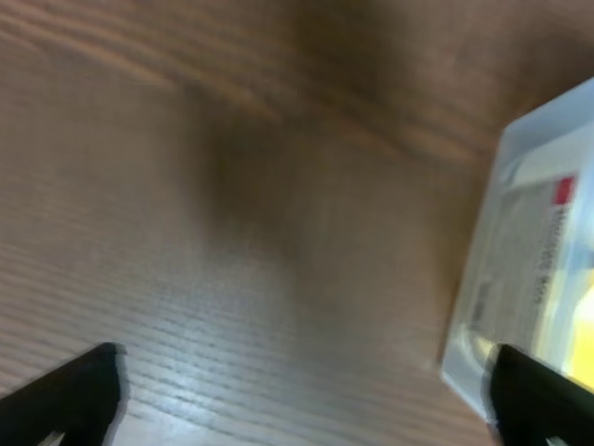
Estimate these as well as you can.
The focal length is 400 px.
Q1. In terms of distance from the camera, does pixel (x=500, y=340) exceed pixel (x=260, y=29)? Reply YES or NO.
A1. NO.

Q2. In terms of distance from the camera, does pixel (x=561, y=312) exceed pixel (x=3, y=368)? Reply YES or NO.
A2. NO.

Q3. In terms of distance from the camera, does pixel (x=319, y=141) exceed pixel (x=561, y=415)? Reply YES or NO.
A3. YES.

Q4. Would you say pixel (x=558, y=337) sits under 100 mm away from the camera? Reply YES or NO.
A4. NO.

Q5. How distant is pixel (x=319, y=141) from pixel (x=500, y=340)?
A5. 139 mm

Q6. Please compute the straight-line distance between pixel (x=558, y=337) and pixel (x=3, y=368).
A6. Straight line: 264 mm.

